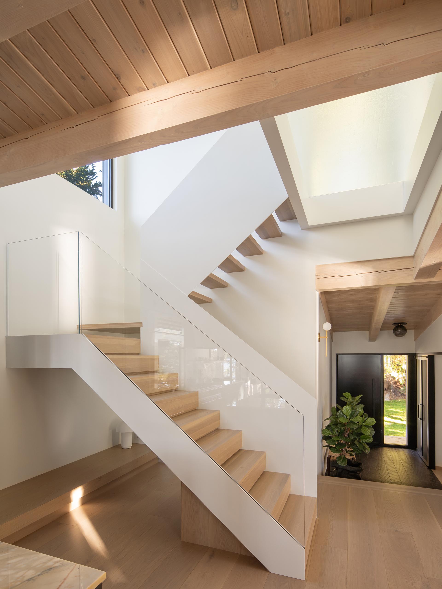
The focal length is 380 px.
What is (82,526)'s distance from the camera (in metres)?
3.13

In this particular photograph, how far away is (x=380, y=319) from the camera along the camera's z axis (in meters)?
5.77

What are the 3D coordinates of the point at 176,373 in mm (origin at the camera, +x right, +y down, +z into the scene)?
(-361, 641, 3033)

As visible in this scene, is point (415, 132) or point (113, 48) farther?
point (415, 132)

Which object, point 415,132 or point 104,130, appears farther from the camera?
point 415,132

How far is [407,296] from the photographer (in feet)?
16.9

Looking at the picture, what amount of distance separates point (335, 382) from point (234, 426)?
18.5 ft

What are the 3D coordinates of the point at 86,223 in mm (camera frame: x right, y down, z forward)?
(-1738, -919, 4855)

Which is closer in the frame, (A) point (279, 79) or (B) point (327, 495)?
(A) point (279, 79)

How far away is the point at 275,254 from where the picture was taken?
4344 millimetres

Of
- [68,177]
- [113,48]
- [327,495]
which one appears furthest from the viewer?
[68,177]

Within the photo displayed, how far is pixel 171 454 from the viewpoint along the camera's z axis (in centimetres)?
282

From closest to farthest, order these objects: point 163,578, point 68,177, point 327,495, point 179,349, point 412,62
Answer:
point 412,62 < point 163,578 < point 179,349 < point 327,495 < point 68,177

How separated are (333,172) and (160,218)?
202 centimetres

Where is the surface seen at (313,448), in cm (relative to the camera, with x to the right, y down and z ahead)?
(88, 145, 355)

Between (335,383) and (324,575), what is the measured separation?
579cm

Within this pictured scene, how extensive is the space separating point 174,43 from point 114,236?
4.20m

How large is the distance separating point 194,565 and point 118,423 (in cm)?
269

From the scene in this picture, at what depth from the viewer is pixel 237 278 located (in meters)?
4.54

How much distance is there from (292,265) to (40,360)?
2734 millimetres

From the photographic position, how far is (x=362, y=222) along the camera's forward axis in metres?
3.94

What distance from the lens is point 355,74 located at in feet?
4.32

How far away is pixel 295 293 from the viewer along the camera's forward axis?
4203 mm
